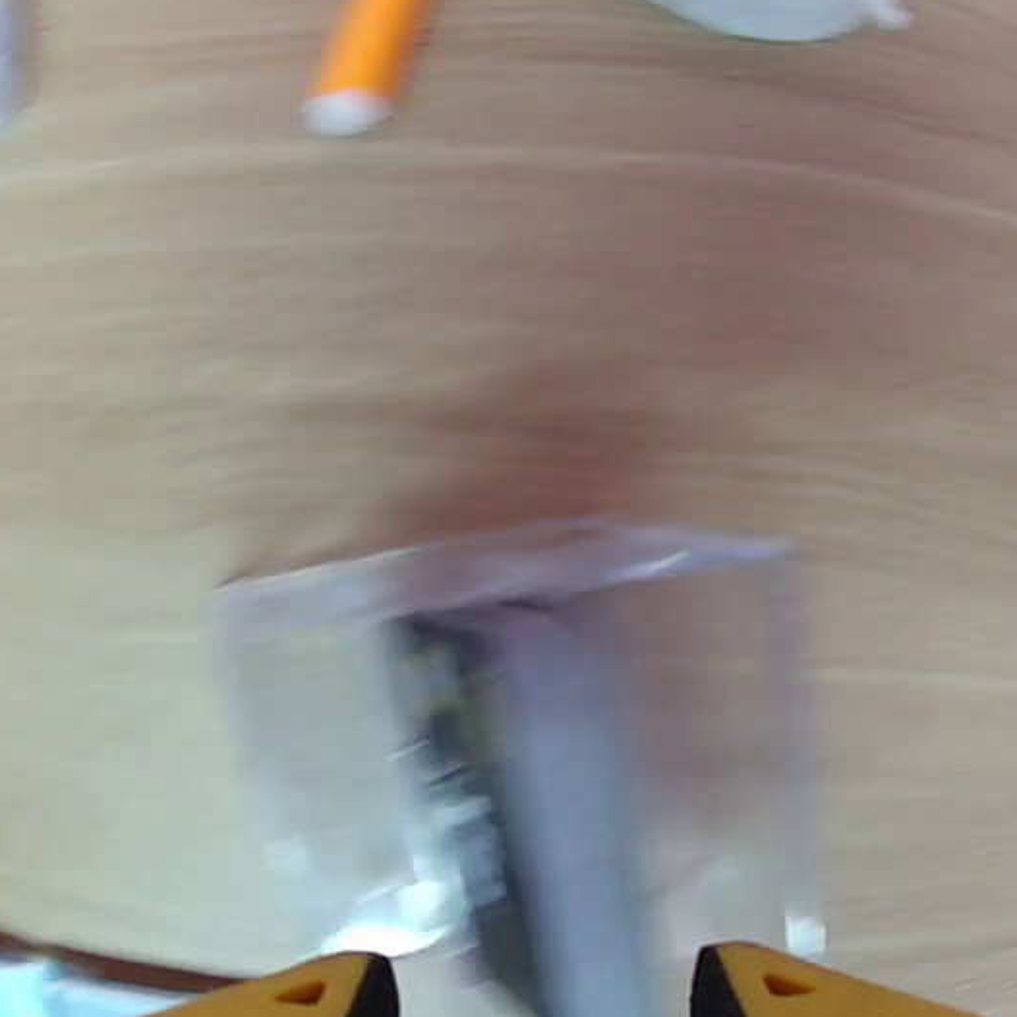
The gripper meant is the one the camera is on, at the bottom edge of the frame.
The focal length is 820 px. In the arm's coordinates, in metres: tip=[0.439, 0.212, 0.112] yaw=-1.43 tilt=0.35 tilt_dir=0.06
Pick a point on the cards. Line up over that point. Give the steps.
Cards: pixel (567, 822)
Going straight down, the gripper lands at: (539, 847)
Offset right in the image: about 0.004 m
Offset up in the image: about 0.005 m
Image right, in the arm's axes = (cos(yaw), sin(yaw)) = (cos(-1.43), sin(-1.43)) = (0.140, -0.990)
Image up, in the arm's axes = (-sin(yaw), cos(yaw)) = (0.990, 0.140)
Move = offset right * image right + offset up * image up = 0.004 * (0.140, -0.990) + 0.005 * (0.990, 0.140) = (0.006, -0.003) m
New position = tip + move = (0.439, 0.212) + (0.006, -0.003) = (0.445, 0.209) m
Distance to move = sqrt(0.006^2 + (-0.003)^2) = 0.007 m
Lined up before the move (within 0.02 m)? 0.007 < 0.02, so yes
